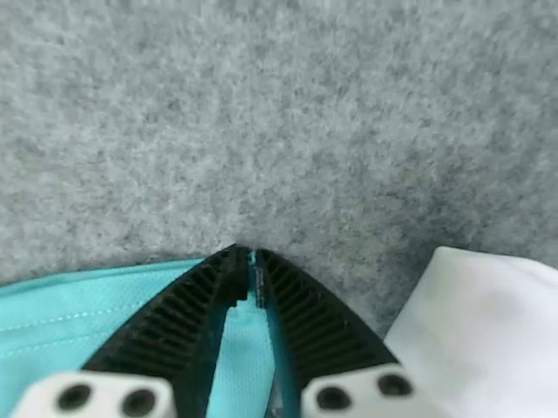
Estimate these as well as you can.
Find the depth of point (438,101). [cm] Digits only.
10.4
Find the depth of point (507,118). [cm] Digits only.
10.6
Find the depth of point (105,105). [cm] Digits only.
10.5
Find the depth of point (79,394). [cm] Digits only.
7.4
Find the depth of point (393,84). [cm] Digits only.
10.3
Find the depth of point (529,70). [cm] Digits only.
10.1
